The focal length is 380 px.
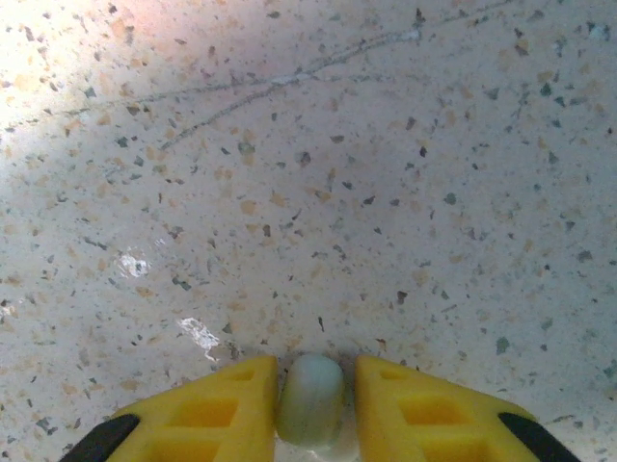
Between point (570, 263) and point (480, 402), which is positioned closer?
point (480, 402)

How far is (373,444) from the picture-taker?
0.208 feet

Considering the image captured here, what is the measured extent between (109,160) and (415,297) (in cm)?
8.3

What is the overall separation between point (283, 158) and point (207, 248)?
29 mm

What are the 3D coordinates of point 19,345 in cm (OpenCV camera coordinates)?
(-7.7, 2.9, 9.9)

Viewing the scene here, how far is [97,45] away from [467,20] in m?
0.09

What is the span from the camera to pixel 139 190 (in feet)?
0.30

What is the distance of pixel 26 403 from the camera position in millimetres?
101

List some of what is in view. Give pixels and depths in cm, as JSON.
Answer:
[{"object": "speckled bench", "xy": [386, 144], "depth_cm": 8.9}, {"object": "earbud", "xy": [310, 397], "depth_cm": 8.2}]

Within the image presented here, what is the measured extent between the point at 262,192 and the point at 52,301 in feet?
0.20

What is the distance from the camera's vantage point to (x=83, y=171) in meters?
0.09

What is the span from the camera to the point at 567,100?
0.09m

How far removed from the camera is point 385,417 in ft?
0.20

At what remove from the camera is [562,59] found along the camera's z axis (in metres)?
0.08

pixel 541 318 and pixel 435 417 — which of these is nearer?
pixel 435 417

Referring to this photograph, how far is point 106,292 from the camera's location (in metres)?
0.10

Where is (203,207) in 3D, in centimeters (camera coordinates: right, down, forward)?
(-2.6, -0.7, 9.3)

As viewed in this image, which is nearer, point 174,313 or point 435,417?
point 435,417
